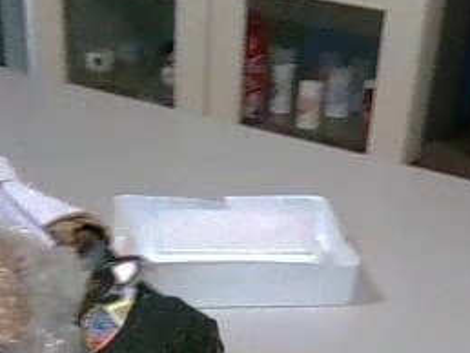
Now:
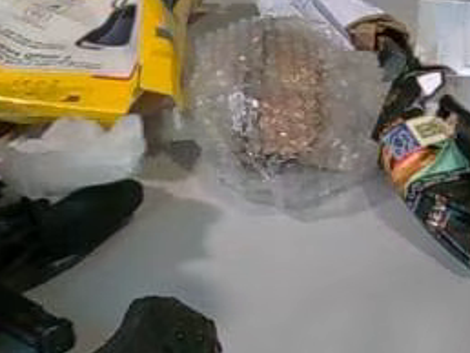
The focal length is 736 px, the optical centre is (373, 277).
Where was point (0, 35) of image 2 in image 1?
out of view
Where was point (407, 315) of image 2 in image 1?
out of view
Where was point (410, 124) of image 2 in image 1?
[109, 308]
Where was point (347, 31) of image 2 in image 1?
[45, 229]
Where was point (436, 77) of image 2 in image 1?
[130, 266]
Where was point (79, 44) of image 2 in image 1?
out of view
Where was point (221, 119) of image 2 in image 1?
out of view
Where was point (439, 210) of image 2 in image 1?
out of view
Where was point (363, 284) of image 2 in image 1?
out of view
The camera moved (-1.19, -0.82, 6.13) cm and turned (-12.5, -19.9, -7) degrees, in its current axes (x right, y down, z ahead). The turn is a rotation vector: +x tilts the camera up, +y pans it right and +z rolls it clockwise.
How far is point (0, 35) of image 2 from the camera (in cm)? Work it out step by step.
In image 1: out of view, so can't triangulate
Depth by eye ≈ 37.4 cm
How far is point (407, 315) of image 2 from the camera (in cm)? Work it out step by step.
In image 1: out of view, so can't triangulate
Depth by eye ≈ 27.5 cm
